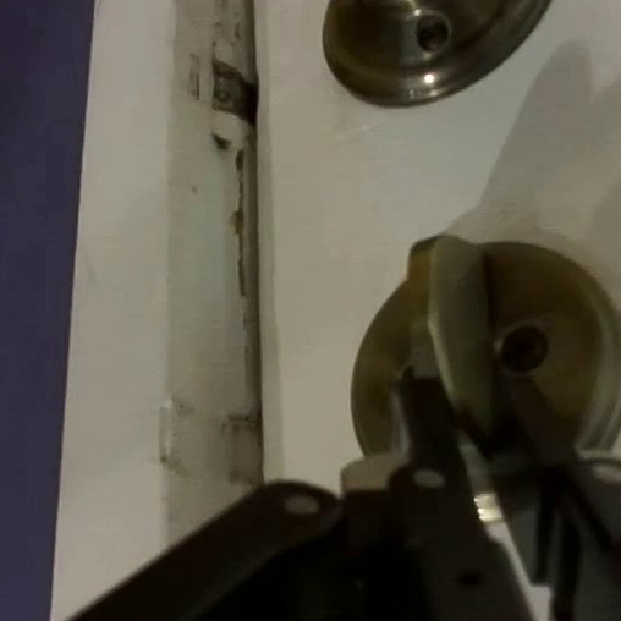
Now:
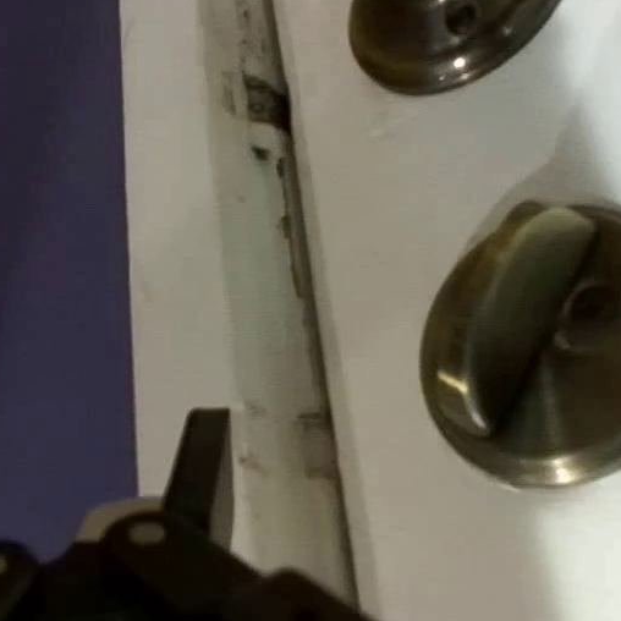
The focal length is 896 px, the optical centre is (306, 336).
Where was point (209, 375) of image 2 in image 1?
[142, 369]
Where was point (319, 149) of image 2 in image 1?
[281, 146]
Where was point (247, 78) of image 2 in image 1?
[216, 64]
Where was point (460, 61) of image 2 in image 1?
[430, 77]
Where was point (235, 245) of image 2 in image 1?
[184, 236]
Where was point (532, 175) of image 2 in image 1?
[484, 203]
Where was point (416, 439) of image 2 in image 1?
[339, 455]
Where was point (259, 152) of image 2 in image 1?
[220, 142]
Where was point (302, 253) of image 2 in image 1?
[252, 251]
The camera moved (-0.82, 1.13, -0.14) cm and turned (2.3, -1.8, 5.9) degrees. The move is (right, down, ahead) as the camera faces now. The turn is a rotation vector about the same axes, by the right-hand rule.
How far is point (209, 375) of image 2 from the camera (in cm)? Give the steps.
Same point in image 1: (142, 369)
Lens distortion: small
With the camera's turn undone = (142, 369) rotated by (-2.3, 1.8, -5.9) degrees = (177, 420)
Disparity in y = 420 − 375 = 45 px
Pixels from centre = 420 − 336 = 84 px
Depth = (focal length × move down − pixels from centre × move ahead) / disparity = (896 × 1.13 − 84 × (-0.14)) / 45 = (1012.48 − (-11.76)) / 45 = 1024.24 / 45 = 22.8 cm
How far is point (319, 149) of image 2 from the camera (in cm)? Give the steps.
Same point in image 1: (281, 146)
Lens distortion: small
With the camera's turn undone = (281, 146) rotated by (-2.3, 1.8, -5.9) degrees = (292, 185)
Disparity in y = 185 − 149 = 36 px
Pixels from centre = 185 − 336 = -151 px
Depth = (focal length × move down − pixels from centre × move ahead) / disparity = (896 × 1.13 − (-151) × (-0.14)) / 36 = (1012.48 − 21.14) / 36 = 991.34 / 36 = 27.5 cm
